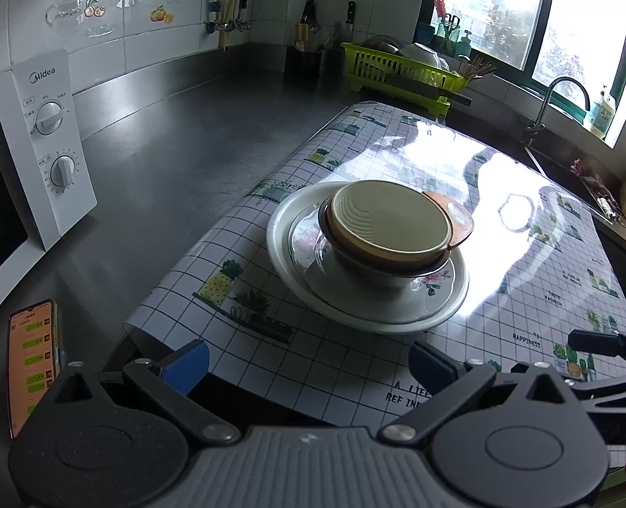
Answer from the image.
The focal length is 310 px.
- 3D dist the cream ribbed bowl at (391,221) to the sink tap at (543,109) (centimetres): 124
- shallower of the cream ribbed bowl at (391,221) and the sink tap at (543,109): cream ribbed bowl
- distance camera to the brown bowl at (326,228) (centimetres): 27
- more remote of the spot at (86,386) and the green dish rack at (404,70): green dish rack at (404,70)
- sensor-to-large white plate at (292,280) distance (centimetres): 27
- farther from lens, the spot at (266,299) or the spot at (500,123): spot at (500,123)
